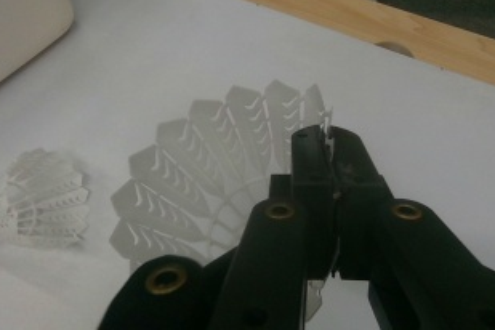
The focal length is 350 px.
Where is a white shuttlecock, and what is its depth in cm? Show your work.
Location: (29, 213)
Opposite edges: (17, 243), (21, 154)
Size in pixels = sqrt((21 - 17)^2 + (243 - 154)^2) = 89 px
True size ≈ 5.1 cm
Depth = focal length * true size / size in pixels = 350 * 5.1 / 89 = 20.1 cm
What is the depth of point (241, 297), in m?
0.052
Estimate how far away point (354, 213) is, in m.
0.078
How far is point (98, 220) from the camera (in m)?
0.240
